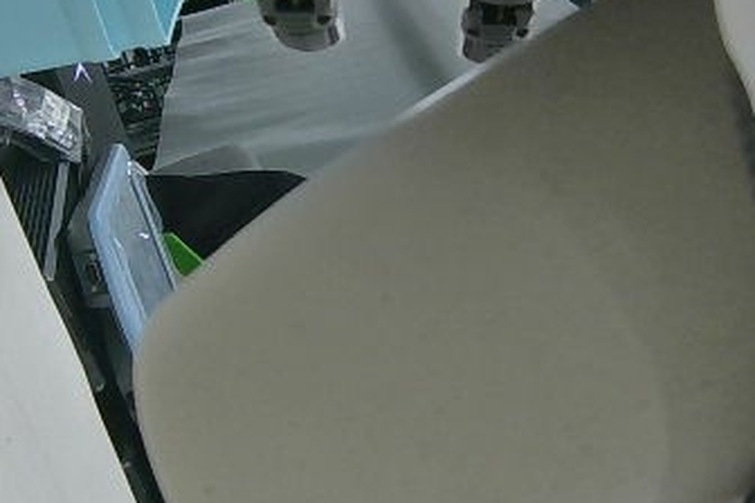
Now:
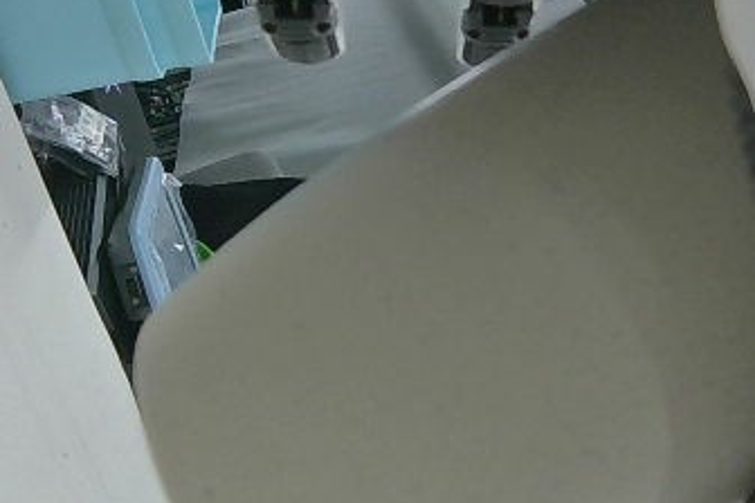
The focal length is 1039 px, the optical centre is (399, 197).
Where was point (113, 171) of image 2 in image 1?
[76, 158]
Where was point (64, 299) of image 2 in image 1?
[13, 282]
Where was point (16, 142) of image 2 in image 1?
out of view
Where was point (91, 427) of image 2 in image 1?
[39, 413]
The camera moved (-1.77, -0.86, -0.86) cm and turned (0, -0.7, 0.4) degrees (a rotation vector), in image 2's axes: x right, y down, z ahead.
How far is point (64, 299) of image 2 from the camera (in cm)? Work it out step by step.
In image 1: (13, 282)
Lens distortion: small
Corrected for the turn = (13, 282) rotated by (0, 0.7, -0.4) degrees = (28, 284)
Disparity in x = 28 - 64 = -36 px
Pixels from centre = 28 - 399 = -371 px
Depth = (focal length * move right - pixels from centre * move ahead) / disparity = (1039 * (-1.77) - (-371) * (-0.86)) / (-36) = (-1839.03 - 319.06) / (-36) = -2158.09 / (-36) = 59.9 cm
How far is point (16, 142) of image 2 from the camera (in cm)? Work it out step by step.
In image 1: out of view, so can't triangulate
Depth ~ 59.9 cm
